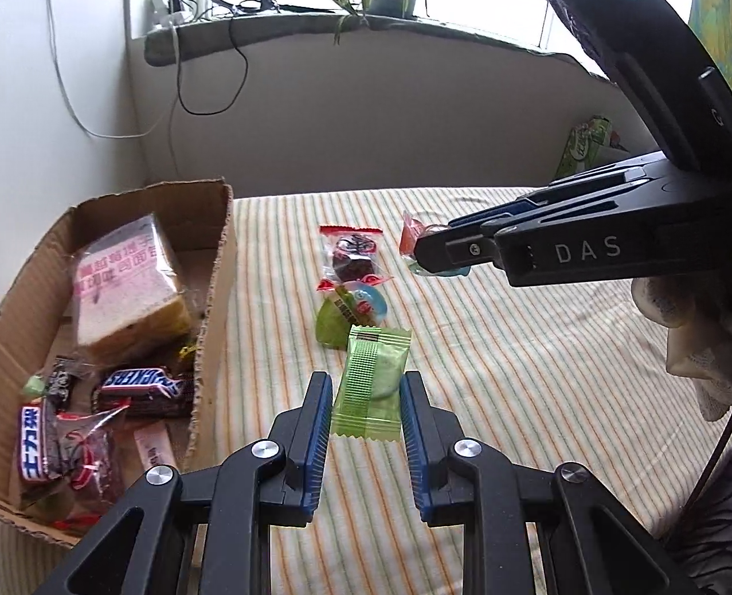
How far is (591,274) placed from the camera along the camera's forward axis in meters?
0.08

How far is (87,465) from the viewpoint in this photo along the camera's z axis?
0.372 feet

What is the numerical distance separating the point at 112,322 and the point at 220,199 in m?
0.13

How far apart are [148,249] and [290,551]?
8.41 inches

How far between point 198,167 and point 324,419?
721mm

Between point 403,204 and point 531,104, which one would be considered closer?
point 403,204

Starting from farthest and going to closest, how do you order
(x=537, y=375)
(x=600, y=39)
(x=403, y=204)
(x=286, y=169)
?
(x=286, y=169), (x=403, y=204), (x=537, y=375), (x=600, y=39)

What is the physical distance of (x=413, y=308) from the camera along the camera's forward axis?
0.866 feet

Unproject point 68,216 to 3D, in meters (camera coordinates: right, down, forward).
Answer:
(-0.262, -0.070, 0.222)

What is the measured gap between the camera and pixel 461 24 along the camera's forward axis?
1175mm

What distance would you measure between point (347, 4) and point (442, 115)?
0.34m

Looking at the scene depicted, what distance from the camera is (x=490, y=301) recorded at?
10.87 inches

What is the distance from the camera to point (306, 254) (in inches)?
11.63

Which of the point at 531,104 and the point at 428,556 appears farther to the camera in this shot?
the point at 531,104

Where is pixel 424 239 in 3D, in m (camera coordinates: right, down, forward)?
(0.027, -0.027, 0.162)

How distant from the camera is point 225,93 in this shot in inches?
22.21

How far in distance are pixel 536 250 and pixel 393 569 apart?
0.16 metres

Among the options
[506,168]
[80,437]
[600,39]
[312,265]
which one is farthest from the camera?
[506,168]

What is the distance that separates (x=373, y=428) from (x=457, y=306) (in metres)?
0.17

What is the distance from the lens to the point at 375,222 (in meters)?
0.34

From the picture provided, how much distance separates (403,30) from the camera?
0.56 meters

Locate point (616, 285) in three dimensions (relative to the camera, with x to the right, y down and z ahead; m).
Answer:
(0.267, -0.012, 0.308)

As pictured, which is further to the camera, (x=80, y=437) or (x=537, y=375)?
(x=537, y=375)
